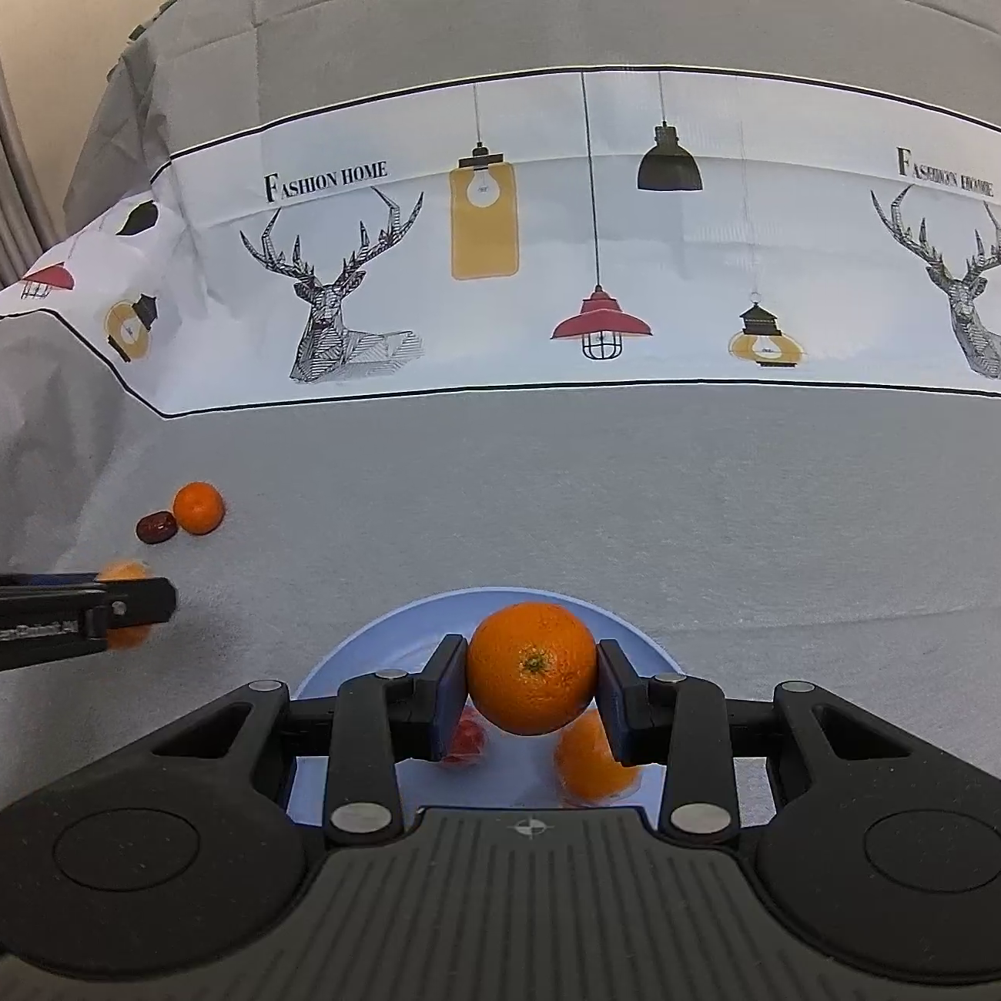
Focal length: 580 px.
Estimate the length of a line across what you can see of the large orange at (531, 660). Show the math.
Real span ≈ 3.3 cm
Edge pixels: (531, 602), (531, 734)
Apparent span = 734 - 602 = 132 px
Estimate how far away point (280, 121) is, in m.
0.431
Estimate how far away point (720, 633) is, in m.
0.283
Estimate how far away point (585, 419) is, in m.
0.405
